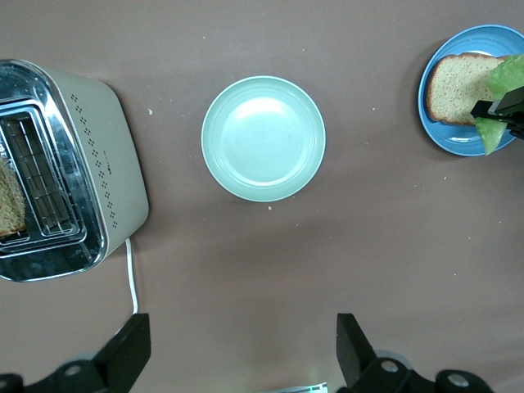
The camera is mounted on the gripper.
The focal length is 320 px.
The toaster @ column 68, row 151, as compared with the plate @ column 263, row 127, is found further to the left in the image.
Pushing the toaster @ column 68, row 151 to the plate @ column 263, row 127 moves it, in depth from the camera, farther
